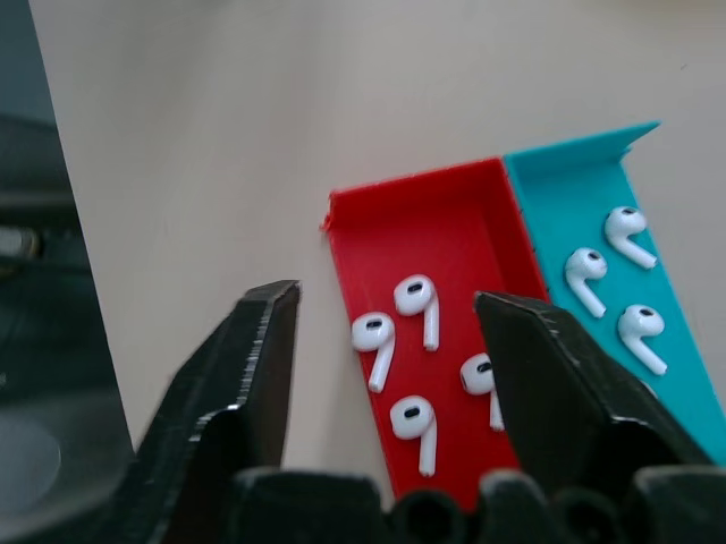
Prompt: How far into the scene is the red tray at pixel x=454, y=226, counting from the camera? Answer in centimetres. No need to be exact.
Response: Somewhere near 20 centimetres.

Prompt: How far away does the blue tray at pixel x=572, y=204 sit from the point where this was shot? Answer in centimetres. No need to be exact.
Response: 20 centimetres, roughly.

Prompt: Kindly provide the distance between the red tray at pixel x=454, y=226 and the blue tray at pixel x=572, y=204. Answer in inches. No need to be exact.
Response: I'd say 2 inches.

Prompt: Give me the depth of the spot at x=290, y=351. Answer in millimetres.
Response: About 99 millimetres from the camera.

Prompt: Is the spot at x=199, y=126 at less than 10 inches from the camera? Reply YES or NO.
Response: YES

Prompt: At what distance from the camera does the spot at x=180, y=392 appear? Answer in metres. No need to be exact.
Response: It's 0.06 metres away.

